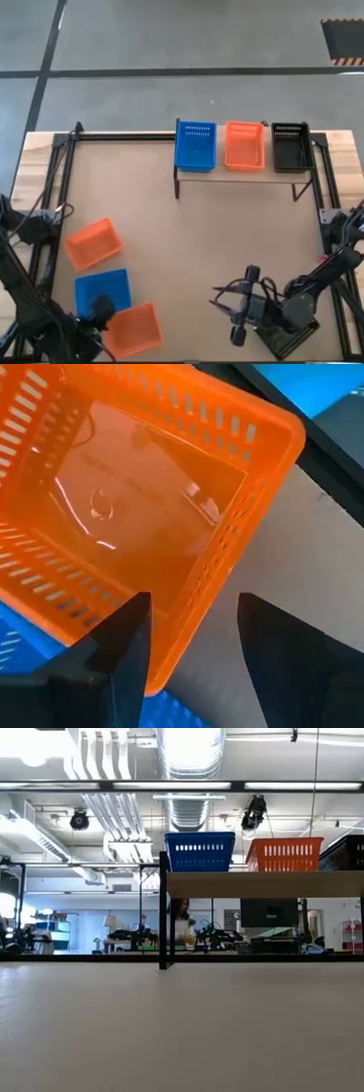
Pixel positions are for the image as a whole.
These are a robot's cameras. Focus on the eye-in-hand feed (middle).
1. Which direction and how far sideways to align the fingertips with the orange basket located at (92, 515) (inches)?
Left: 2 inches
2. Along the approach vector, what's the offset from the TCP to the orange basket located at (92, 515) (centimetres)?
10 centimetres
